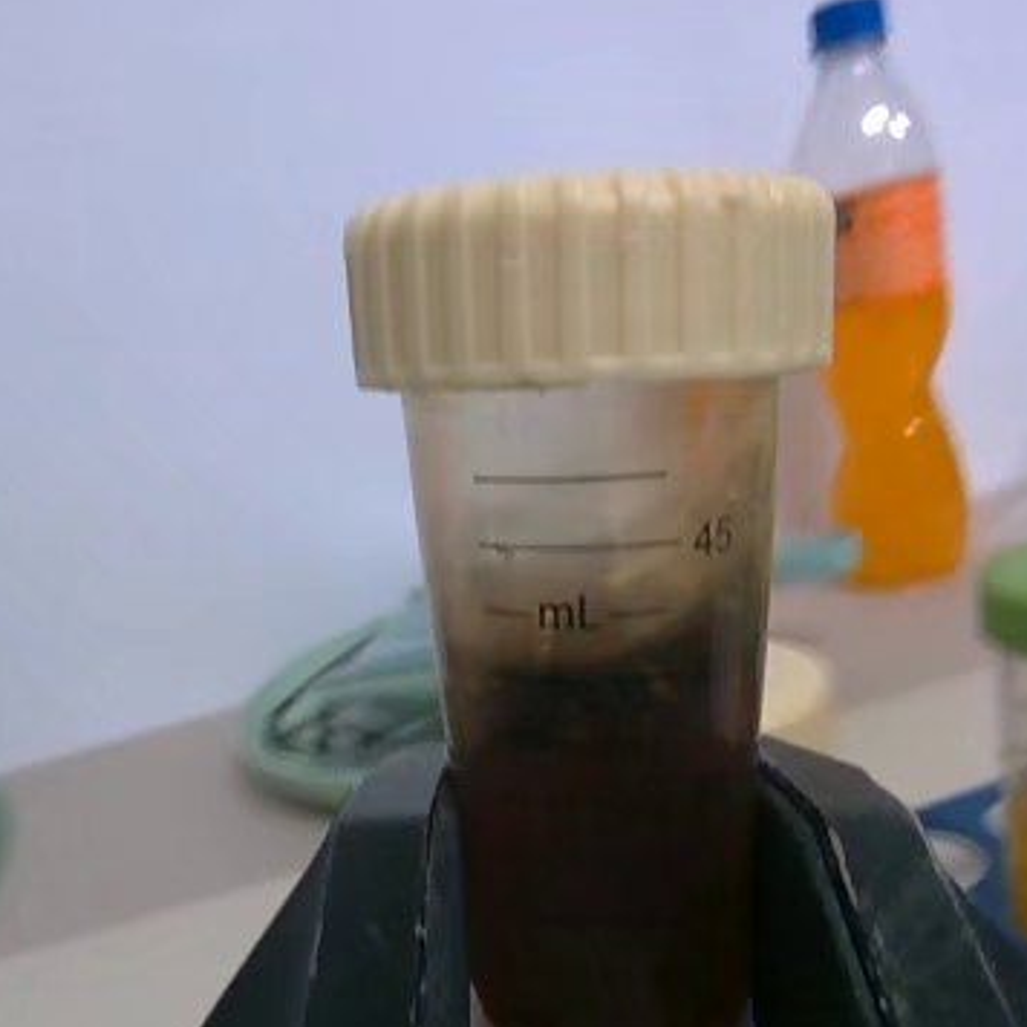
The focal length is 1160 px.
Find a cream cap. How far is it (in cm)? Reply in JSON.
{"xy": [656, 272], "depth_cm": 6.7}
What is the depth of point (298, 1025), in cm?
6.4
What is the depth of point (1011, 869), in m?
0.219
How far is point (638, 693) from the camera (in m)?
0.079
